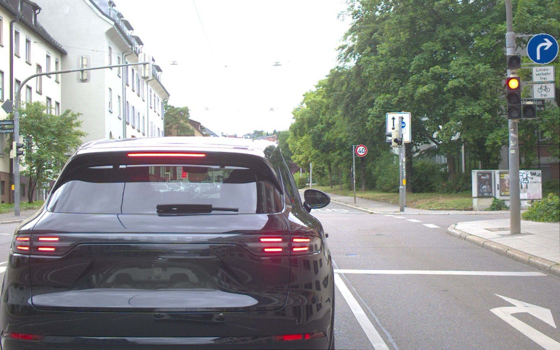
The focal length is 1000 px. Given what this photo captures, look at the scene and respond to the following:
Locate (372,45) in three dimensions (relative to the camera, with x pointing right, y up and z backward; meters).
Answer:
(4.80, 6.36, -50.92)

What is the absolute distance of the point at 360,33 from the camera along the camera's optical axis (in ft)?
176

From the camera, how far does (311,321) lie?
213 inches

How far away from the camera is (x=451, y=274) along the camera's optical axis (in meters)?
14.0

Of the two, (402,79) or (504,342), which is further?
(402,79)

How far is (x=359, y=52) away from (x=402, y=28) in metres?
9.49

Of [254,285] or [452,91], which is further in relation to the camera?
[452,91]

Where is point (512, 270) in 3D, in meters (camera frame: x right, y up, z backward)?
(3.47, -1.45, -14.80)

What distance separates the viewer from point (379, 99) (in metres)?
51.2

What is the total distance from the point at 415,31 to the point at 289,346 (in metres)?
39.0

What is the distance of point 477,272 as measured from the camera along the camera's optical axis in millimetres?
14395

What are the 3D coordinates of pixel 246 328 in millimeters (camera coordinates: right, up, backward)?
(-165, -826, -5273)

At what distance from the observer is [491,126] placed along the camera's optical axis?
4113 centimetres

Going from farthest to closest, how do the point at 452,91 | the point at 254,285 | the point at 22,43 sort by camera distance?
the point at 22,43
the point at 452,91
the point at 254,285

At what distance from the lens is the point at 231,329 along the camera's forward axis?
5315mm

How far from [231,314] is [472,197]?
38.8 m

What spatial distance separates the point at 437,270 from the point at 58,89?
53175 millimetres

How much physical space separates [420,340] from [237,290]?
3640mm

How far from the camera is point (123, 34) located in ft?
232

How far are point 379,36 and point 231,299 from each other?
154ft

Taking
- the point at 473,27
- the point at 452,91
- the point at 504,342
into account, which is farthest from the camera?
the point at 473,27

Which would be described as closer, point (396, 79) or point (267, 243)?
point (267, 243)

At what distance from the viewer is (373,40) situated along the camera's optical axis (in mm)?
50828
